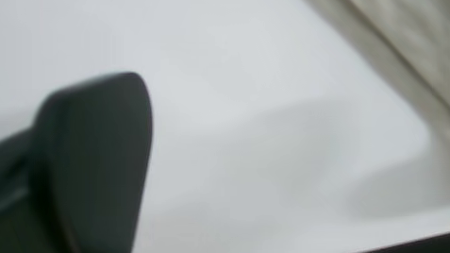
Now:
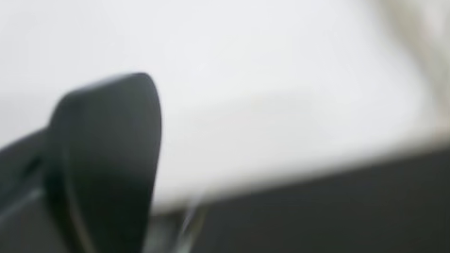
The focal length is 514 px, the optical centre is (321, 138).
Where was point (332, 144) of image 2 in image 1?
[389, 232]
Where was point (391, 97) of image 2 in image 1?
[440, 191]
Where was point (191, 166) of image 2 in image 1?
out of view
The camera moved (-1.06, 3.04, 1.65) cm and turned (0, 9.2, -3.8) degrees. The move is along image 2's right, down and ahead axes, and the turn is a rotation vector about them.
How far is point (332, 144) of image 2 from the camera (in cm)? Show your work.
Match in image 1: (389, 232)
Lens distortion: small
Corrected for the turn = (389, 232) rotated by (0, -9.2, 3.8) degrees = (300, 233)
Disparity in y = 233 − 144 = 89 px
Pixels from centre = 233 − 138 = 95 px
Depth = (focal length × move down − pixels from centre × move ahead) ÷ disparity = (514 × 3.04 − 95 × 1.65) ÷ 89 = (1562.56 − 156.75) ÷ 89 = 1405.81 ÷ 89 = 15.8 cm
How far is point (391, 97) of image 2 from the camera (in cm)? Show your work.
Match in image 1: (440, 191)
Lens distortion: small
Corrected for the turn = (440, 191) rotated by (0, -9.2, 3.8) degrees = (352, 195)
Disparity in y = 195 − 97 = 98 px
Pixels from centre = 195 − 138 = 57 px
Depth = (focal length × move down − pixels from centre × move ahead) ÷ disparity = (514 × 3.04 − 57 × 1.65) ÷ 98 = (1562.56 − 94.05) ÷ 98 = 1468.51 ÷ 98 = 15.0 cm
